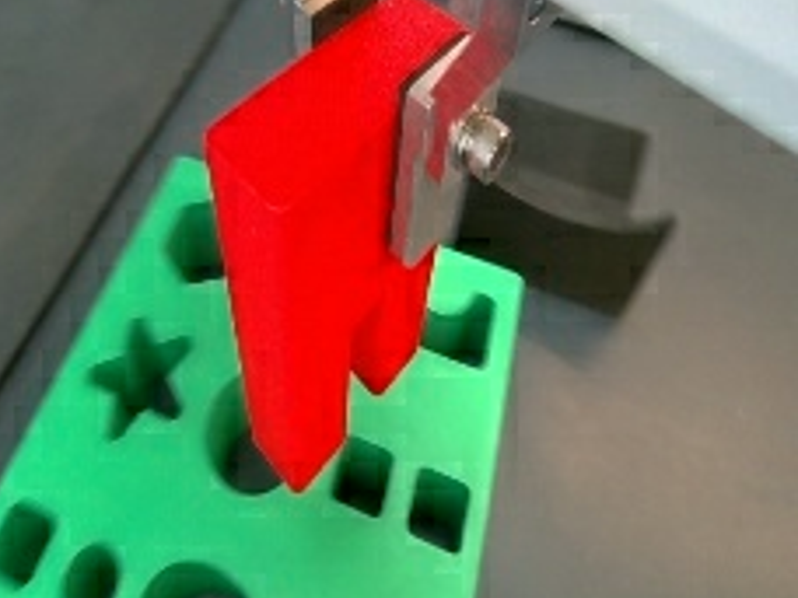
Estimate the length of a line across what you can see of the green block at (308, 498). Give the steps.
Real span ≈ 22.9 cm
Opposite edges: (44, 404), (476, 558)
Apparent span = √((476 - 44)² + (558 - 404)²) = 459 px
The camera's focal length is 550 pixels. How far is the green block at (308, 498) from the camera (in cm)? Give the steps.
Depth = focal length × real span / apparent span = 550 × 22.9 / 459 = 27.4 cm
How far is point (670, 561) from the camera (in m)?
0.303
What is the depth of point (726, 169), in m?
0.432
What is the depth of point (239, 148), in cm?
11.1
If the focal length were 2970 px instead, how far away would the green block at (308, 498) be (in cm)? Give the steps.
Depth = focal length × real span / apparent span = 2970 × 22.9 / 459 = 148.2 cm
